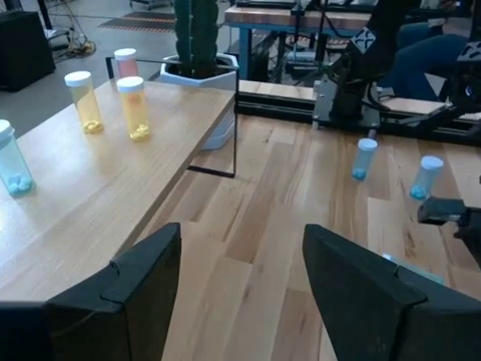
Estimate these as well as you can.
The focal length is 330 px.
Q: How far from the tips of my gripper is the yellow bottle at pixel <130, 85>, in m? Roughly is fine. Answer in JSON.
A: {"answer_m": 0.25}
